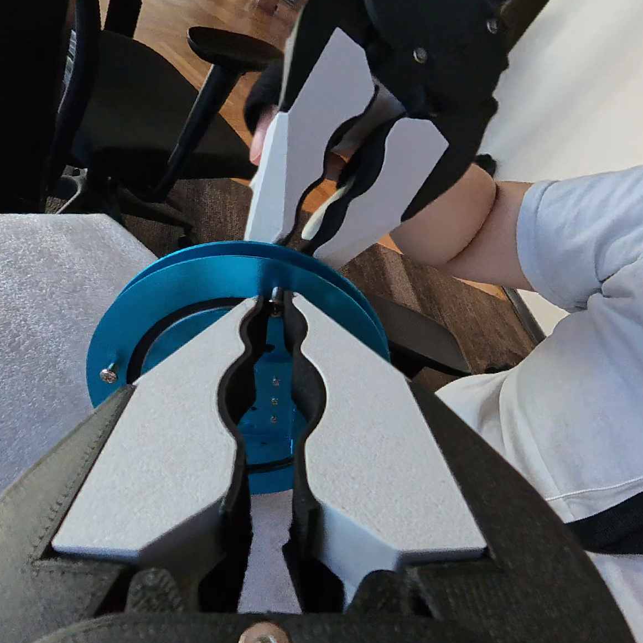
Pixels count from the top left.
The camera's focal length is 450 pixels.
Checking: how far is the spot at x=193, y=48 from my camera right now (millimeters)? Estimated at 708 mm.
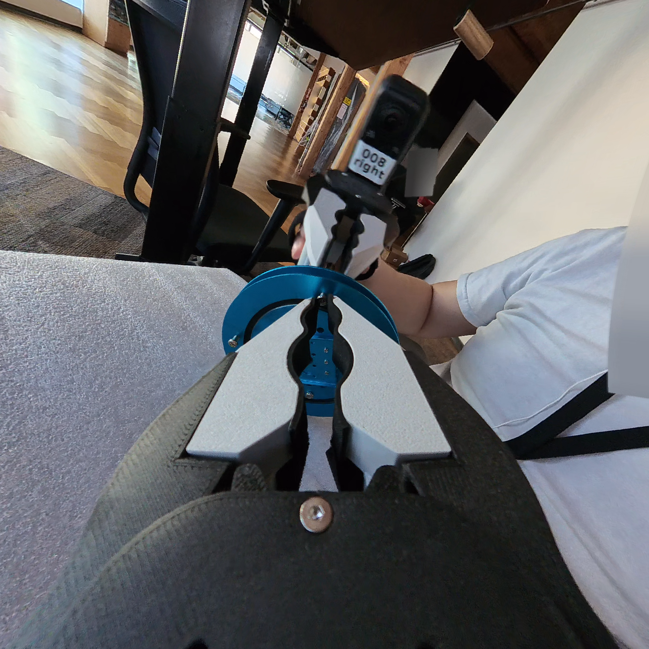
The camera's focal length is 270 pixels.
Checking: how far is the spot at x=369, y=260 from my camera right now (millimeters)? Estimated at 206 mm.
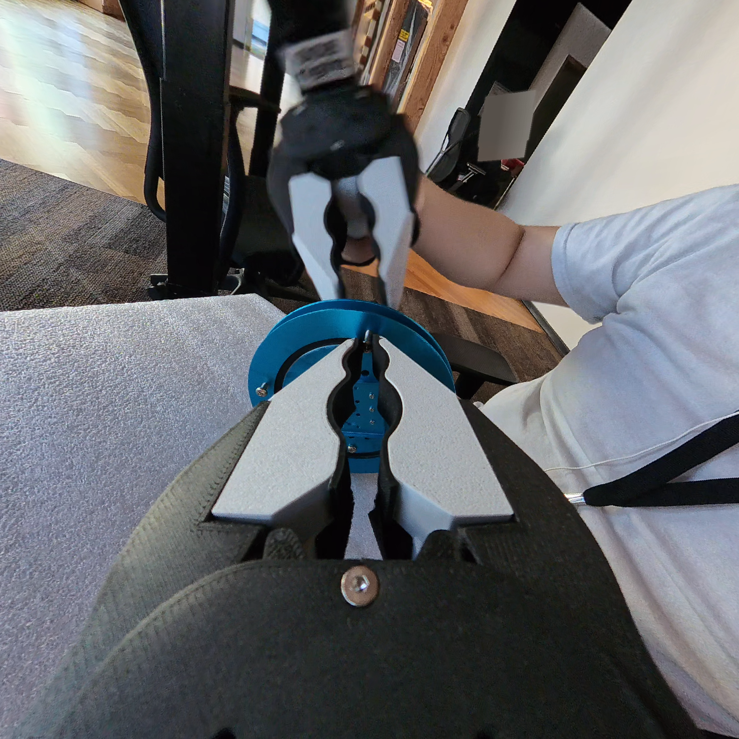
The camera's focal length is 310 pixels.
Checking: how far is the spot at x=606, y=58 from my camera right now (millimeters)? Estimated at 2586 mm.
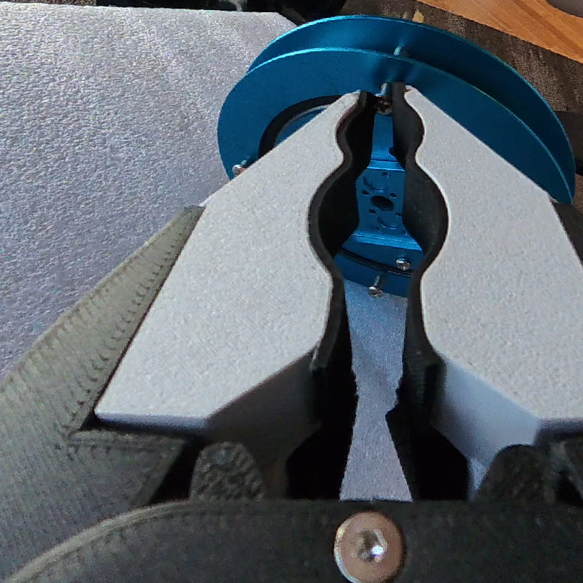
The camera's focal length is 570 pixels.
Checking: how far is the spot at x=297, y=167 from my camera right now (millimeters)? Estimated at 104 mm.
